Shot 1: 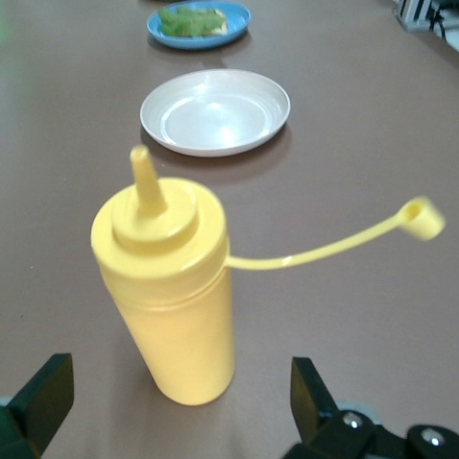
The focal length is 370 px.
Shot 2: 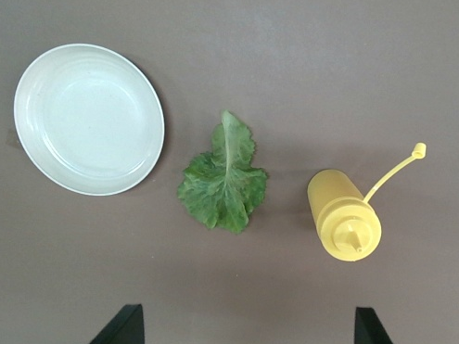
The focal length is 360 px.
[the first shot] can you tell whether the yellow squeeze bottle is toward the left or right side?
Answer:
left
